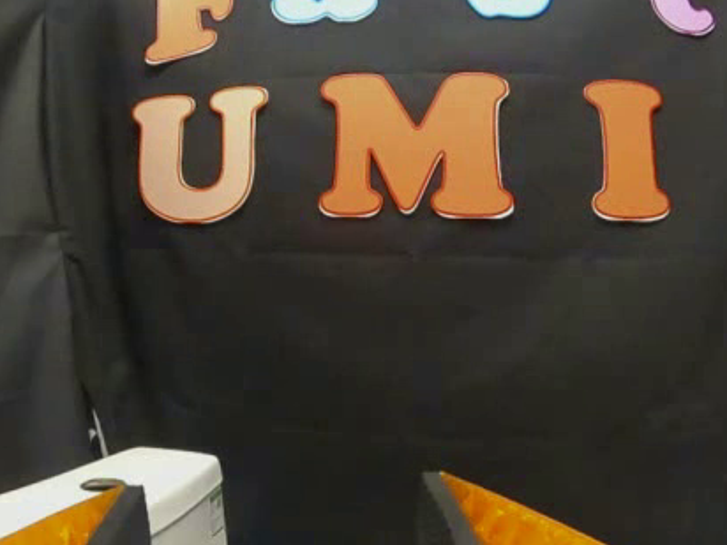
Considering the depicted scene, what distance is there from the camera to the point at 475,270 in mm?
1112

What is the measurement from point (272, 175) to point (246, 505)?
84.7cm

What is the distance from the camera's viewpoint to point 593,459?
1.080 m

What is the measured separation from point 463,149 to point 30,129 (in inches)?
39.06

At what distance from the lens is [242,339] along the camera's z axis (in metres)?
1.185

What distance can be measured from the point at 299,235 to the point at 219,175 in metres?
0.231

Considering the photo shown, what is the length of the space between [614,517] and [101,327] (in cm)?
127.1

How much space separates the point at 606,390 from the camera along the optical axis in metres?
1.077

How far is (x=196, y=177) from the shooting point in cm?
119.3

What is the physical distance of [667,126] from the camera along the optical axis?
3.444 feet

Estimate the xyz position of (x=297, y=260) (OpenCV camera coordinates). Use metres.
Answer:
(-0.133, -0.028, 1.163)

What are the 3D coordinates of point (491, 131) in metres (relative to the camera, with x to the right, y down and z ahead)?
(0.259, -0.316, 1.098)

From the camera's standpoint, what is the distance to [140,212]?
1222 mm

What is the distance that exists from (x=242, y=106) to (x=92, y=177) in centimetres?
41.2

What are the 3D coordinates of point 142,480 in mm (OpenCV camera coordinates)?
(-261, 294, 625)

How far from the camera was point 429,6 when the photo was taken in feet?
3.651

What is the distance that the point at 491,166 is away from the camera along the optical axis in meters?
1.100

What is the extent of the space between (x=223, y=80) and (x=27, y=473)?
1.156 metres
